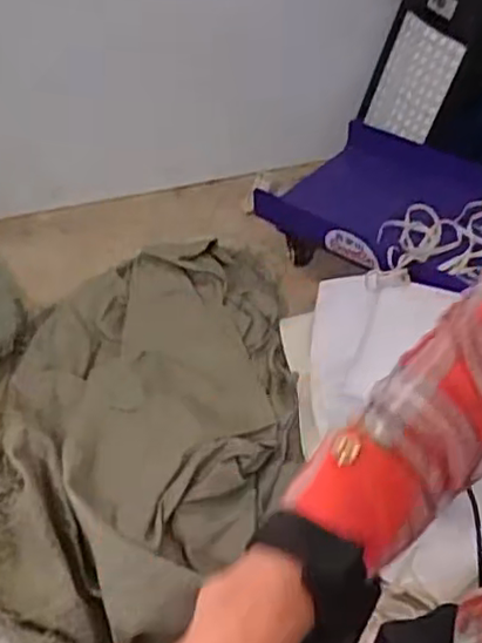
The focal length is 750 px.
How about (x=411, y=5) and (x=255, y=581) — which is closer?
(x=255, y=581)

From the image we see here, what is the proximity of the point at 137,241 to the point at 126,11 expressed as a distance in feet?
1.450

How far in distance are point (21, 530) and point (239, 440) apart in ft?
0.913

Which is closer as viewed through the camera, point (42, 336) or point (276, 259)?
point (42, 336)

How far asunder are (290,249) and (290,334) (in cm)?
21.8

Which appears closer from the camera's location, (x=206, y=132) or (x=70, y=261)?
(x=70, y=261)

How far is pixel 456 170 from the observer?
135.5cm

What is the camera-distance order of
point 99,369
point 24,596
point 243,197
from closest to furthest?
point 24,596, point 99,369, point 243,197

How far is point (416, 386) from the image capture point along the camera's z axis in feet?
1.254

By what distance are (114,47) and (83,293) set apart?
1.315 ft

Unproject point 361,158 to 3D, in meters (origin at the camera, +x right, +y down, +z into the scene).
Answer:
(0.220, -0.293, 1.380)

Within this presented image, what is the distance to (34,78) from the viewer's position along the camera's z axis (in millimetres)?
1333

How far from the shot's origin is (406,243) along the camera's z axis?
1.276 metres

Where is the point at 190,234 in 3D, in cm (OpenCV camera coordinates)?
(-9.8, -17.0, 149.3)

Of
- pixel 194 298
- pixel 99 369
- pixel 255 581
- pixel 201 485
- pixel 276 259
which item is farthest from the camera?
pixel 276 259

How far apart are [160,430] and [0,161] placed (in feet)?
2.775

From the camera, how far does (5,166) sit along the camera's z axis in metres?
1.590

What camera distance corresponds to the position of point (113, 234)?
4.741 ft

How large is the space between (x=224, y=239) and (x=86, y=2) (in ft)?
1.711

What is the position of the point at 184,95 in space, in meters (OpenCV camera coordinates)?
(-0.108, -0.433, 1.485)

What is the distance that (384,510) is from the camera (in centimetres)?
34.9

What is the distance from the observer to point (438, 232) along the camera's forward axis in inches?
50.13

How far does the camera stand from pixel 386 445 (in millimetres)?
364
